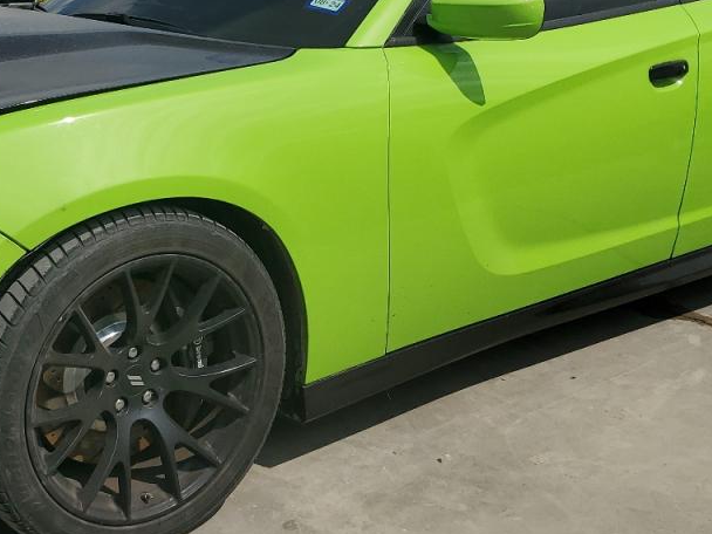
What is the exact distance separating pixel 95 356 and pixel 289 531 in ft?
2.08

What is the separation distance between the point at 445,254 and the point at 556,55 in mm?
606

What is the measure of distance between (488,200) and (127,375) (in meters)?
1.04

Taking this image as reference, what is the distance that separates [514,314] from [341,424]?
53 cm

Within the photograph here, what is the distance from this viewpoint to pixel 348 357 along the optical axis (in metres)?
2.89

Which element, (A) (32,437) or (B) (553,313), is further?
(B) (553,313)

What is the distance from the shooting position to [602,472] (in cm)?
306

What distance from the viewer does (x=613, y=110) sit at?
327 centimetres

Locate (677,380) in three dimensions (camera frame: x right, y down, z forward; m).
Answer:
(0.90, 0.31, 3.62)

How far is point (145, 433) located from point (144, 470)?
18cm

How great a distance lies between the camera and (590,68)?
3.21 metres

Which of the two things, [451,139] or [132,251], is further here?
[451,139]

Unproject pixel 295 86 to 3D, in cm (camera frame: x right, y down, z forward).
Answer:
(-13, -39, 268)

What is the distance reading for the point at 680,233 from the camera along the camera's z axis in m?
3.65

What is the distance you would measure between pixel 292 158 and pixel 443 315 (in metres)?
0.66

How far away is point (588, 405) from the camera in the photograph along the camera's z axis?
3429mm

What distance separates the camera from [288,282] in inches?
107

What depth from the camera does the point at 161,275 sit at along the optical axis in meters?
2.47

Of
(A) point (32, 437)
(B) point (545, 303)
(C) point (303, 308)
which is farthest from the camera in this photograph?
(B) point (545, 303)

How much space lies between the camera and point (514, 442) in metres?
3.20

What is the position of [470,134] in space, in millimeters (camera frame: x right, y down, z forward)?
(269, -315, 2948)

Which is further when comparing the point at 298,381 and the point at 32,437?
the point at 298,381

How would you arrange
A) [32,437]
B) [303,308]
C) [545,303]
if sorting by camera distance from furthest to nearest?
[545,303]
[303,308]
[32,437]
